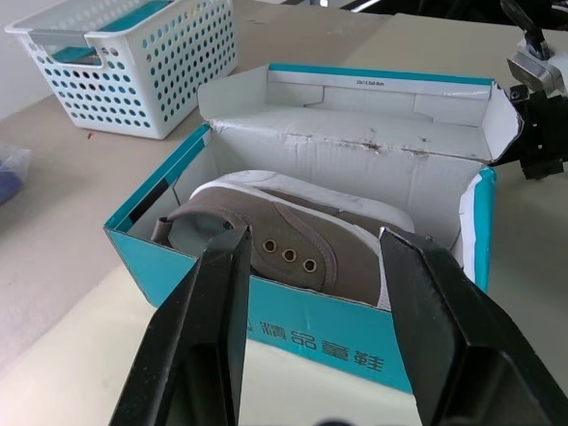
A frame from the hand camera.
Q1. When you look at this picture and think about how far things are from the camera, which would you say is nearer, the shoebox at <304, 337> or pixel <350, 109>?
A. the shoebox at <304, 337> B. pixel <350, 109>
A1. A

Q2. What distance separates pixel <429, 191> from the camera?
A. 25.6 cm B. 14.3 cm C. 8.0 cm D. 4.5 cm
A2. A

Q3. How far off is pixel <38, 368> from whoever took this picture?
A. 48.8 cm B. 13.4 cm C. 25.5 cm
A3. C

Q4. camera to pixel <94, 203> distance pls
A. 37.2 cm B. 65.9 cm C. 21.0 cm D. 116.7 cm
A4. A

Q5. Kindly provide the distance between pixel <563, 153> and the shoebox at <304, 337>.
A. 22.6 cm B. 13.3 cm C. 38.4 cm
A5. A

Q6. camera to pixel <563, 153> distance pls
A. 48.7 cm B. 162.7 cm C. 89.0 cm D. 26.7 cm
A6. D

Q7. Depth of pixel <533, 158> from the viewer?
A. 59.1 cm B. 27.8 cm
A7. B

